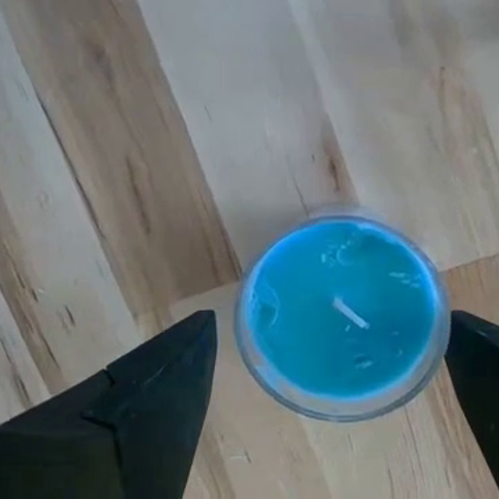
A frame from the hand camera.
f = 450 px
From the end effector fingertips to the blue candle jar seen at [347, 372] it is 1.4 centimeters.
